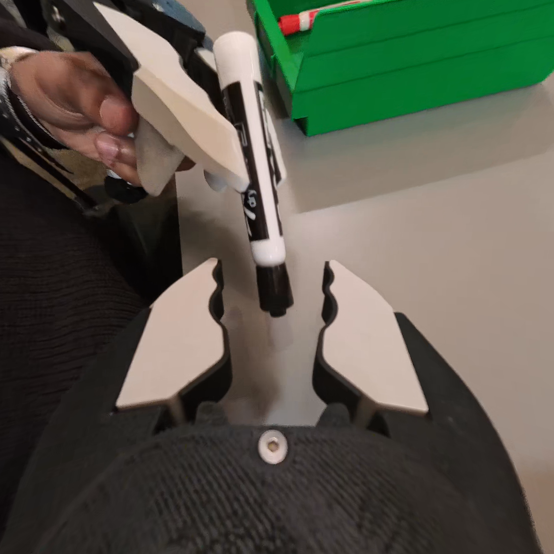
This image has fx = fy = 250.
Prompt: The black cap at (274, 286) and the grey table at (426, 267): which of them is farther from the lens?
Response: The grey table.

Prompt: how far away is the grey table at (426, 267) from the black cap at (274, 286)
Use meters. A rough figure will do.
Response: 0.15 m.

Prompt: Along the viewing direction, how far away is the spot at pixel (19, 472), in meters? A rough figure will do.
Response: 0.14 m.

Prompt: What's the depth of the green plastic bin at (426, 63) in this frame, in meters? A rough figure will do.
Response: 0.21 m.

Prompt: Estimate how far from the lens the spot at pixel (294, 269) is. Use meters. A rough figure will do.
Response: 0.21 m.

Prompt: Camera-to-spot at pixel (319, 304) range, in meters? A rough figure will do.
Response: 0.20 m.

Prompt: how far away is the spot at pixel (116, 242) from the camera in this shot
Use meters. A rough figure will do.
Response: 0.28 m.

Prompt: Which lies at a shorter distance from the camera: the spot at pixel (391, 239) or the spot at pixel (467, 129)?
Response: The spot at pixel (391, 239).

